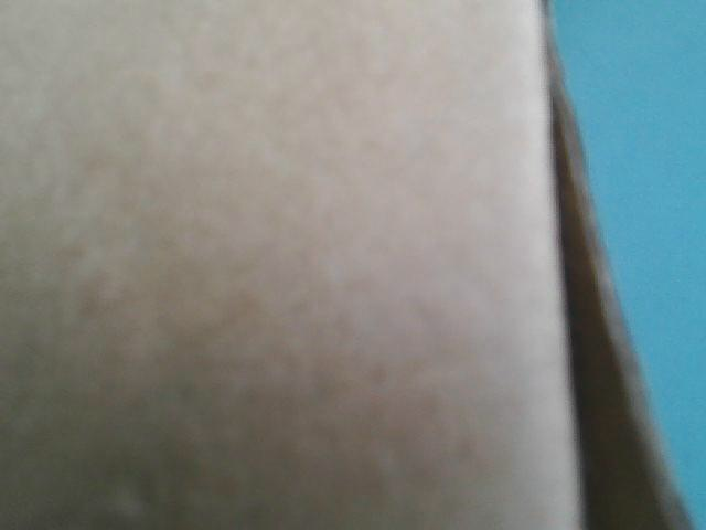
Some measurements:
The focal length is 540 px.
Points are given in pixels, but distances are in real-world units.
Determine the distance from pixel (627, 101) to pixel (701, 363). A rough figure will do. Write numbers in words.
eleven centimetres
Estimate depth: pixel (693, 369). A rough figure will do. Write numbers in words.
twenty centimetres
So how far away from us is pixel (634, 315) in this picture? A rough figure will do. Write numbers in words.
twenty-one centimetres
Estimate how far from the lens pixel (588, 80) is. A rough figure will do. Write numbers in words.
twenty-four centimetres
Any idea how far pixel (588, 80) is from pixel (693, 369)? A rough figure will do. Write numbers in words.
twelve centimetres
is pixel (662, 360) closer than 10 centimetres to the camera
no
